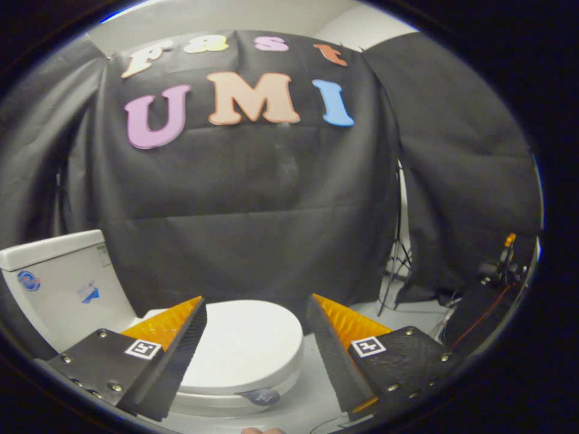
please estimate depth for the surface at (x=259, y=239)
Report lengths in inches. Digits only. 27.4
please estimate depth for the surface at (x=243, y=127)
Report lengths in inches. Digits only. 26.1
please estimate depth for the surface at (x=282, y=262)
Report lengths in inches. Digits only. 28.1
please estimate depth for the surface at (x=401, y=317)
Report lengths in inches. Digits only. 28.7
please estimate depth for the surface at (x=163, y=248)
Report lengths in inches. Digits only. 24.5
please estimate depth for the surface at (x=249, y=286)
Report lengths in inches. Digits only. 27.3
